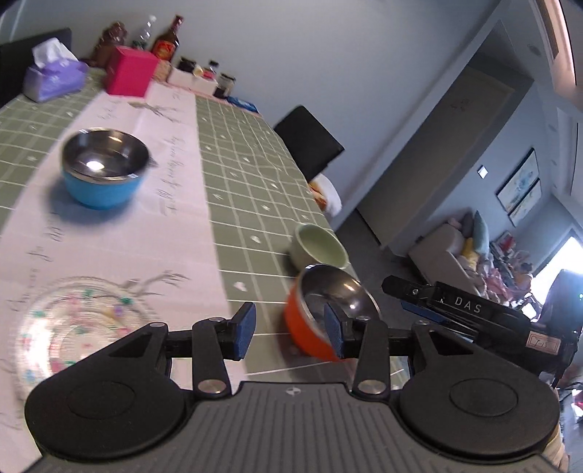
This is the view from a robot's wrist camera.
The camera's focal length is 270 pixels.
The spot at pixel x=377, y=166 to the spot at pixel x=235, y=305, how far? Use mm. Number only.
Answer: 1462
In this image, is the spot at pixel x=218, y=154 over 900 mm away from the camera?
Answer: nope
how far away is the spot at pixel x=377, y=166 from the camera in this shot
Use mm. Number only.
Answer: 1543
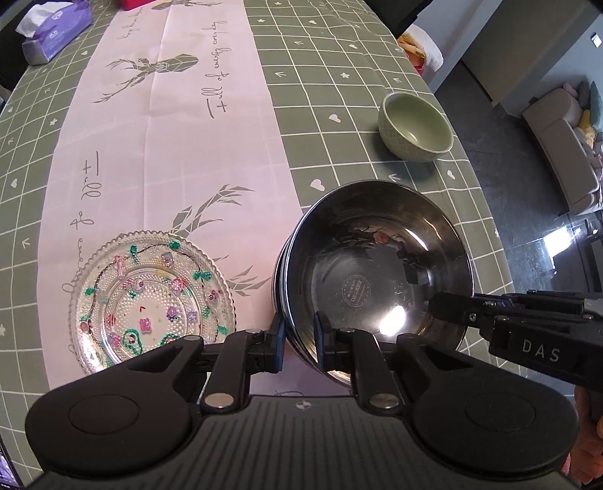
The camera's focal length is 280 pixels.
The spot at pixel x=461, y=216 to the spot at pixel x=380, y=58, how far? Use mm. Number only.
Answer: 315
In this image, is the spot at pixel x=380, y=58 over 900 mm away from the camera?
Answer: nope
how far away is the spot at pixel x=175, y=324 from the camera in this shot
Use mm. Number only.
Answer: 206
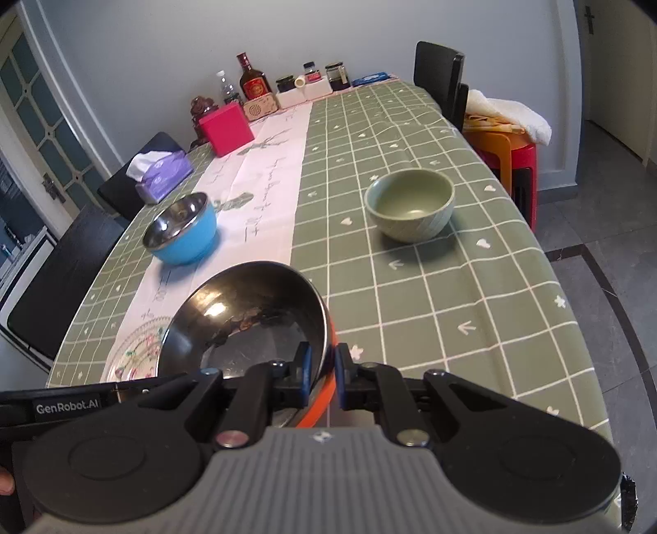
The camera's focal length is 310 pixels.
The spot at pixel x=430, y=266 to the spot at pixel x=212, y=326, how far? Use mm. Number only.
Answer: 216
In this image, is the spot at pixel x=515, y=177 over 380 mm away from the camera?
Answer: yep
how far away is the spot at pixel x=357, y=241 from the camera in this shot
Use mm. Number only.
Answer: 363
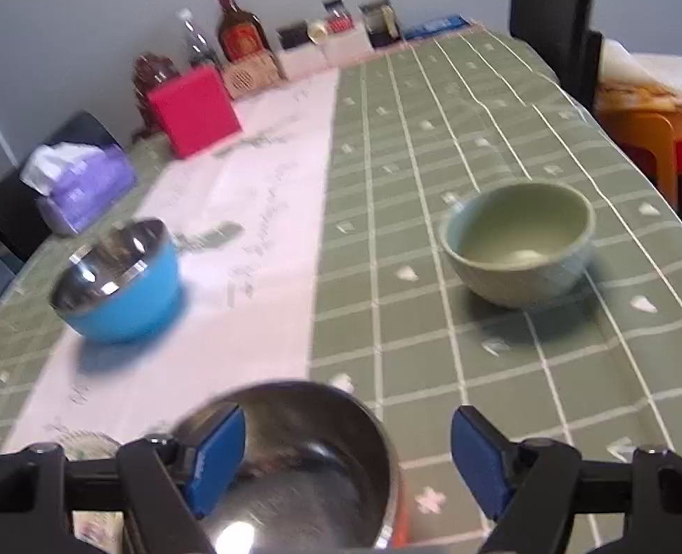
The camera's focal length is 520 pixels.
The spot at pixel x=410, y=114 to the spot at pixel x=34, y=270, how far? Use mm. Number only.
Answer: 589
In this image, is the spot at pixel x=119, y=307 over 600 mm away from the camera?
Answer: nope
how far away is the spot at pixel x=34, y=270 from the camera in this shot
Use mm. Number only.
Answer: 702
